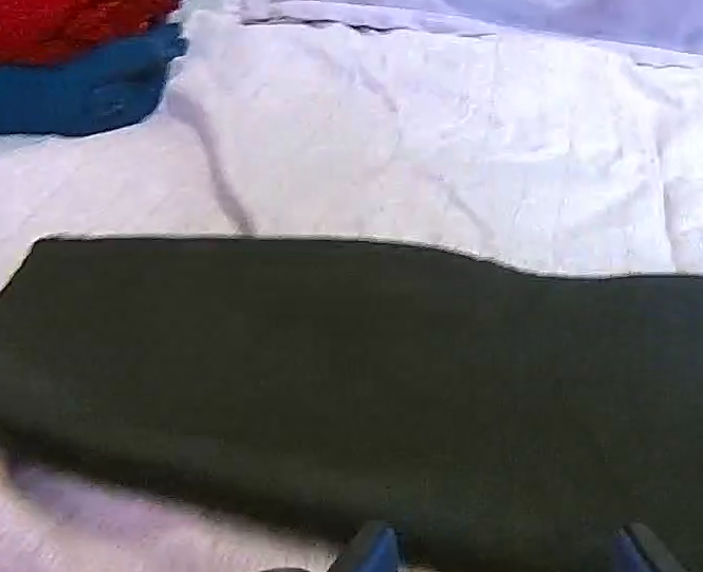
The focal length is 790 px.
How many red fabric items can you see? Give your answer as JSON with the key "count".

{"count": 1}

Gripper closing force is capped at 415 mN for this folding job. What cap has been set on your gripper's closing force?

My gripper's closing force is capped at 415 mN.

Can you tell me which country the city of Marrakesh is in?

Morocco

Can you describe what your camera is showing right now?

A large piece of dark, folded-looking cloth lies on a wrinkled whitish sheet, with red and blue fabric at the upper left and the tips of my gripper at the bottom.

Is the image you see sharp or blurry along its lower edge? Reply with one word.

Blurry

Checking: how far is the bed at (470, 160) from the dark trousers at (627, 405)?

31 centimetres.

